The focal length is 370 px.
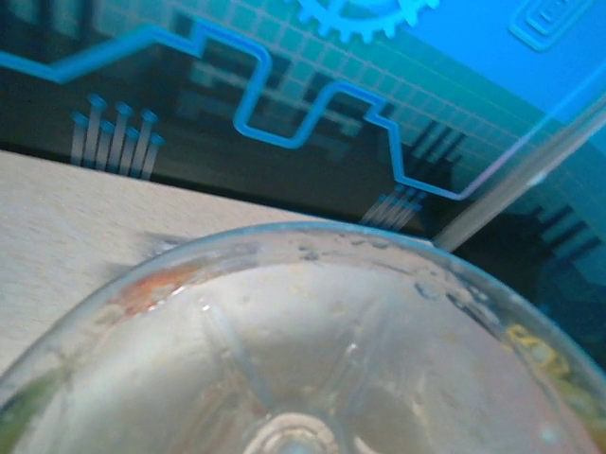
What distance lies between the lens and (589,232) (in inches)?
29.01

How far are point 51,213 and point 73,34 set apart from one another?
24.6cm

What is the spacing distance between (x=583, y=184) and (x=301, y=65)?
63.9cm

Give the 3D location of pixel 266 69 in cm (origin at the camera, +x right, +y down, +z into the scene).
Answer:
(-5.5, -23.9, 56.0)

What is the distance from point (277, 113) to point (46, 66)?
332 millimetres

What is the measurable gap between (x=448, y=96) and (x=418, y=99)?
0.06 meters

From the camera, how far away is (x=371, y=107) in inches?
25.67

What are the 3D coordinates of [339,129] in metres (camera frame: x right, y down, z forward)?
(0.067, -0.178, 0.674)

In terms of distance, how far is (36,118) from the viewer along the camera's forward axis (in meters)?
0.54

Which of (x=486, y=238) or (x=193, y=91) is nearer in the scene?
(x=193, y=91)

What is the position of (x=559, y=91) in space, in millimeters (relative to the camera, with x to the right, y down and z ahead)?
(496, -262, 706)

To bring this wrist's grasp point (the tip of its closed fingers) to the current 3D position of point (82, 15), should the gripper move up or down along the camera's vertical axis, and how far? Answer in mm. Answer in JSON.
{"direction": "up", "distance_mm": 299}

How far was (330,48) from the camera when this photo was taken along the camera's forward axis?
0.56 meters

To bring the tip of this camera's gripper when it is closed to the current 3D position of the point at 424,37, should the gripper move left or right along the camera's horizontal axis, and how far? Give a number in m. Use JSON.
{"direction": "right", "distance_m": 0.189}

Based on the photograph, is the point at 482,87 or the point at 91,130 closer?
the point at 91,130

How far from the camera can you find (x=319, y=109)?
24.94 inches

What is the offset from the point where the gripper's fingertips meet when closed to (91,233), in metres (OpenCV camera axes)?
(-0.313, -0.024, 0.446)

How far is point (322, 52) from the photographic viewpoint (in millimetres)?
557

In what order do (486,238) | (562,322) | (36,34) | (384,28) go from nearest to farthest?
(36,34)
(384,28)
(562,322)
(486,238)

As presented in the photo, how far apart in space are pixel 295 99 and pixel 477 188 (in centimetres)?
53.3

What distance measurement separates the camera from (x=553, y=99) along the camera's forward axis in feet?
2.36

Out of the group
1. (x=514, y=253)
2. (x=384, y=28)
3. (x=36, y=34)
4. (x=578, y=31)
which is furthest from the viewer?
(x=514, y=253)

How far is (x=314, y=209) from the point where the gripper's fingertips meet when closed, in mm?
741

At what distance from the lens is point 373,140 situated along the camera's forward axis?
71.2cm

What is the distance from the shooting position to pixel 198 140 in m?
0.63

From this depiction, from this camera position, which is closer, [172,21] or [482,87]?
[172,21]

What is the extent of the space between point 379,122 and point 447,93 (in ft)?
0.43
